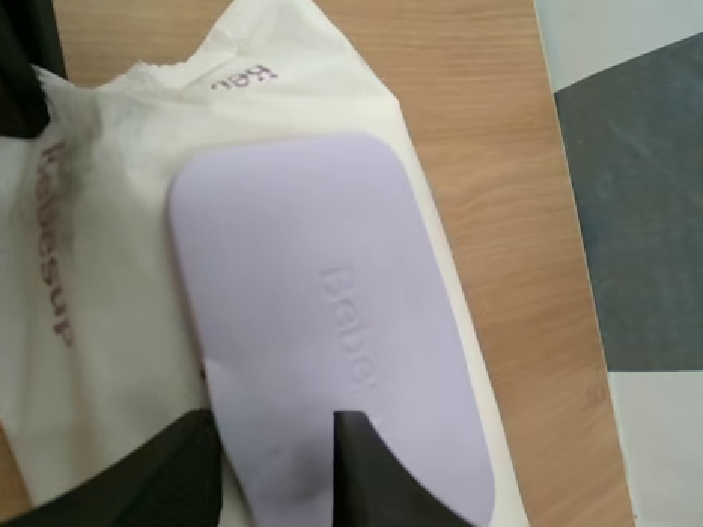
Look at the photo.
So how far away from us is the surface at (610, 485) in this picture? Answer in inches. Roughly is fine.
12

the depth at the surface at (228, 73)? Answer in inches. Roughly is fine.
6

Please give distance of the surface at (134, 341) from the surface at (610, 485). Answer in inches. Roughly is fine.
11

